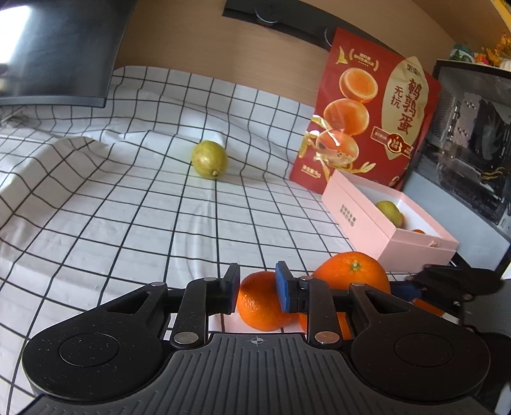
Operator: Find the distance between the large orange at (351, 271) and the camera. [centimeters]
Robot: approx. 13.7cm
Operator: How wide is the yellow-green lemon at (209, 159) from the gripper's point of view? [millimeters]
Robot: approx. 61mm
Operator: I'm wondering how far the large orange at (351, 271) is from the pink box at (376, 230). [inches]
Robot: approx. 6.9in
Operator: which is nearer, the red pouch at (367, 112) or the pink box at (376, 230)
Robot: the pink box
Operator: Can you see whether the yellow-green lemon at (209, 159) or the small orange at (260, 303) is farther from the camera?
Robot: the yellow-green lemon
